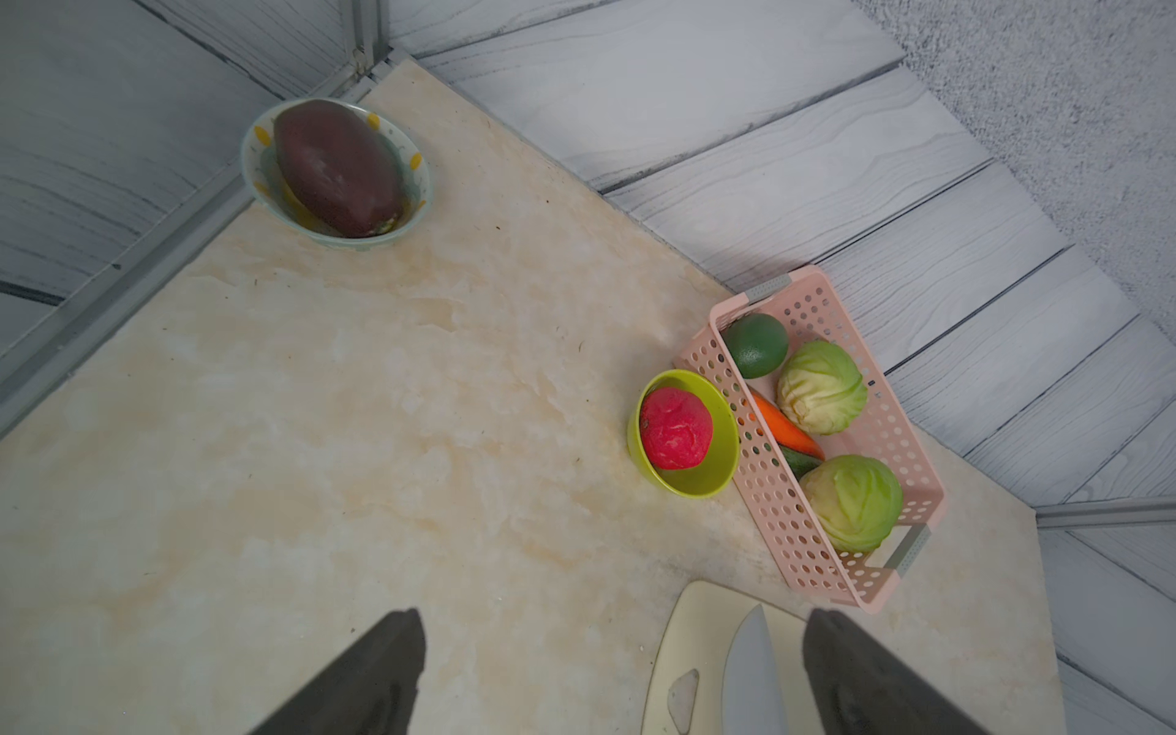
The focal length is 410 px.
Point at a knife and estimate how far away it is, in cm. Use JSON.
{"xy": [753, 702], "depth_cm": 36.8}
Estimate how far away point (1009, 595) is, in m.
0.588
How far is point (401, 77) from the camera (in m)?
0.415
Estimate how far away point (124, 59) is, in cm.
26.4
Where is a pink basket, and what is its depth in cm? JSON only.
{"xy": [798, 297], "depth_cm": 50.5}
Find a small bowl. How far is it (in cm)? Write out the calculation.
Location: (700, 481)
Edges: (663, 487), (710, 383)
Size in the image = √((710 - 663)² + (487 - 383)²) = 114 px
Actual size ≈ 10.2 cm
Depth = focal length × actual size / size in the image = 410 × 10.2 / 114 = 36.7 cm
